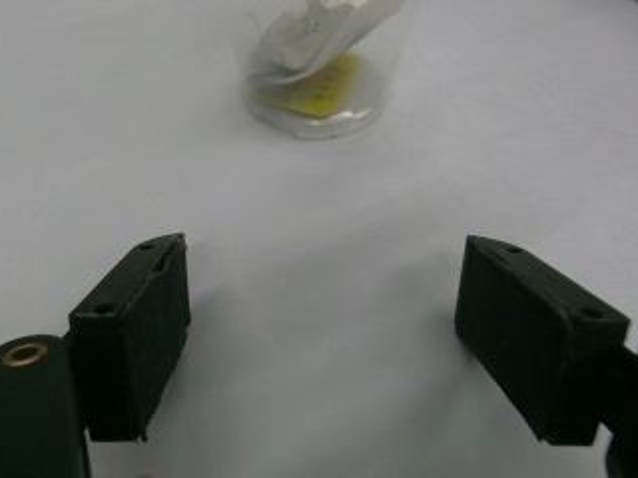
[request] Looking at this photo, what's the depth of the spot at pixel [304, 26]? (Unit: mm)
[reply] The spot at pixel [304, 26] lies at roughly 108 millimetres from the camera.
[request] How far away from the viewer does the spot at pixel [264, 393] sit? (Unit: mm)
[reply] Looking through the camera, the spot at pixel [264, 393] is about 100 millimetres away.
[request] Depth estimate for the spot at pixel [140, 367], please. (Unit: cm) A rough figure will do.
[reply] From the lens, the spot at pixel [140, 367] is about 7 centimetres away.
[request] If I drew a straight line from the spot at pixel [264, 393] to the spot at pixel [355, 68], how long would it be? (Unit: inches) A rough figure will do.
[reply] Straight-line distance, the spot at pixel [264, 393] to the spot at pixel [355, 68]: 4 inches.
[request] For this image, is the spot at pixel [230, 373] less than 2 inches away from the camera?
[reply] no
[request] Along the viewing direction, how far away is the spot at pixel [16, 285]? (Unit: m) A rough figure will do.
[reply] Measured from the camera, the spot at pixel [16, 285] is 0.11 metres away.
